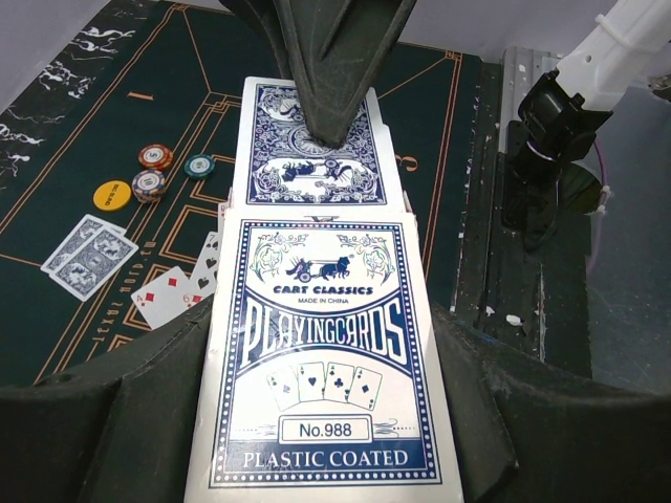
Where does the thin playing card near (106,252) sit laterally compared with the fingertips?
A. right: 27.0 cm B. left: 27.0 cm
B.
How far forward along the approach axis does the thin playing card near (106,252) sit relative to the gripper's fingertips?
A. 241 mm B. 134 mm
A.
